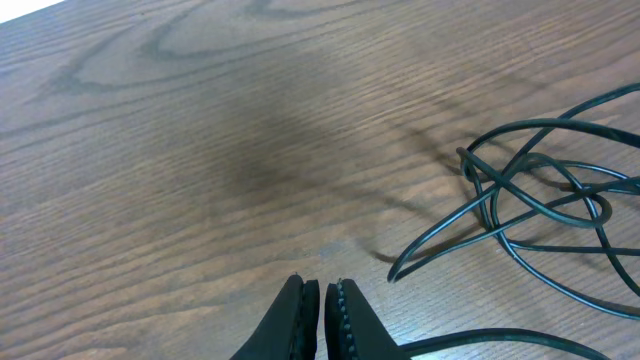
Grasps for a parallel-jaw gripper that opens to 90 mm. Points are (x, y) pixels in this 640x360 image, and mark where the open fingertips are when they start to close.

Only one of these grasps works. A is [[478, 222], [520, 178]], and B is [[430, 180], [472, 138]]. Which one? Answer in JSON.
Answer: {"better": "A", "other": "misses"}

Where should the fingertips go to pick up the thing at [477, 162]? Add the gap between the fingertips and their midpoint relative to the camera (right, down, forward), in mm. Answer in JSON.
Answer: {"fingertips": [[569, 203], [573, 248]], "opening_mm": 32, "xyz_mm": [171, 31, 221]}

